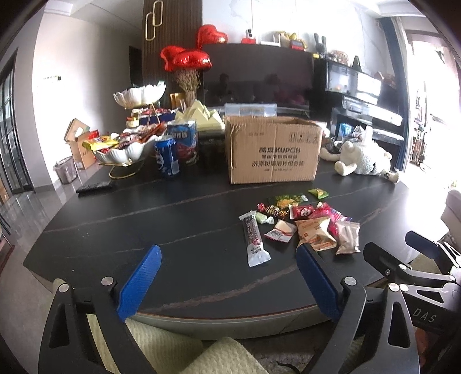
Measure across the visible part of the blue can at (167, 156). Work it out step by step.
Physical span ≈ 5.6 cm
Edge pixels: (156, 158), (177, 155)
Span in pixels = sqrt((177 - 156)^2 + (158 - 155)^2) = 21 px
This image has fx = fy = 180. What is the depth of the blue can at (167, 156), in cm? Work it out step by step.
Distance = focal length * physical span / span in pixels = 180 * 5.6 / 21 = 48.0 cm
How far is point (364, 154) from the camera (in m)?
0.452
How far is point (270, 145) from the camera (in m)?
0.381
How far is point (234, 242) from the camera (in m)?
0.289
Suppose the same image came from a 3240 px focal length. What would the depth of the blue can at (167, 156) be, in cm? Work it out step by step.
Distance = focal length * physical span / span in pixels = 3240 * 5.6 / 21 = 864.0 cm
